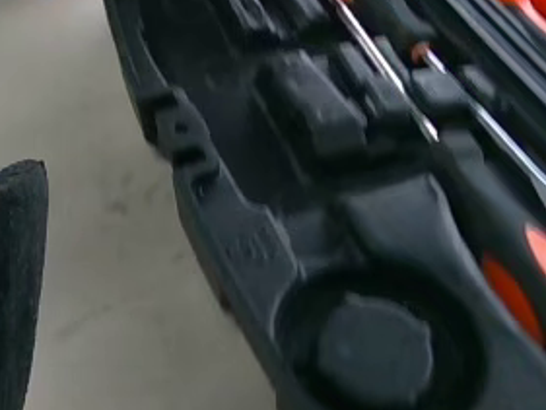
Question: How far into the scene is the spot at pixel (302, 352), counting from the camera, in cm?
Answer: approximately 21.4 cm

Question: Give me the range from the camera to the spot at pixel (117, 327). Measure in cm.
Answer: approximately 22.9 cm

Question: please estimate depth for the spot at pixel (109, 315)
Measure in cm.
Answer: approximately 23.1 cm

Question: how far between the spot at pixel (422, 331) and the spot at pixel (455, 125)
Measure in cm.
Answer: approximately 8.5 cm

Question: How far back from the lens is the spot at pixel (455, 125), in cm?
Answer: approximately 27.2 cm

Question: Distance of the spot at pixel (511, 290) from the lens, in cm?
Answer: approximately 23.1 cm

Question: What is the distance between the spot at pixel (346, 53) and the spot at pixel (302, 352), measured point to point, in cm?
Answer: approximately 12.2 cm

